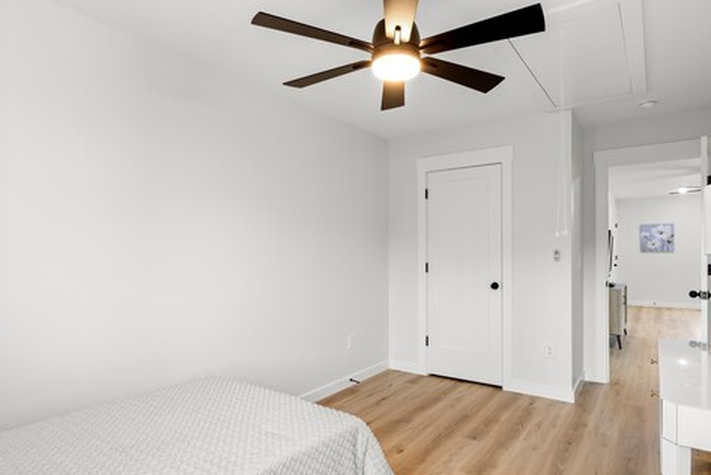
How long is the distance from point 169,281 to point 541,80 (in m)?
2.71

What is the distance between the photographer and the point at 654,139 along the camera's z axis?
3571 mm

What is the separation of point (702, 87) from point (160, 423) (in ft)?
12.8

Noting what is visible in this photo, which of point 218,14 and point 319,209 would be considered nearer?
point 218,14

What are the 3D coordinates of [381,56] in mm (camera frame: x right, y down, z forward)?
(107, -715, 1688)

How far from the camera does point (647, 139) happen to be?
3.61 m

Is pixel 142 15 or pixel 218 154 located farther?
pixel 218 154

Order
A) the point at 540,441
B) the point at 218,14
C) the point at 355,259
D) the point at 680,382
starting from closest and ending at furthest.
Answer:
1. the point at 680,382
2. the point at 218,14
3. the point at 540,441
4. the point at 355,259

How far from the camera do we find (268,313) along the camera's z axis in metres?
3.15

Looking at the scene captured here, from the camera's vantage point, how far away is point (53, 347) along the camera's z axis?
2.11 metres

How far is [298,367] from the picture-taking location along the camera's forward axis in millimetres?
3354

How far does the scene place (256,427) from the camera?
1.79m

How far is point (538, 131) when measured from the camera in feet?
11.6

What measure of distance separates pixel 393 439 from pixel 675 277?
8.39 m

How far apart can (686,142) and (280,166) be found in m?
3.36

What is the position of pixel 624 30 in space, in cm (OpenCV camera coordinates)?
(142, -109, 216)

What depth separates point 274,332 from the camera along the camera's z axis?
3188 mm

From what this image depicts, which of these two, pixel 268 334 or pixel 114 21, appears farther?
pixel 268 334

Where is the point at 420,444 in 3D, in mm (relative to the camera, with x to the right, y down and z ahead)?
(430, 1349, 2762)

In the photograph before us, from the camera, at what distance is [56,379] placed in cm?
212

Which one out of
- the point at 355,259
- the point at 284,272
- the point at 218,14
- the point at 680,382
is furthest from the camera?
the point at 355,259

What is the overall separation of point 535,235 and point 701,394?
2.23 metres

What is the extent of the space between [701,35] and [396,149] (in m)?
2.65
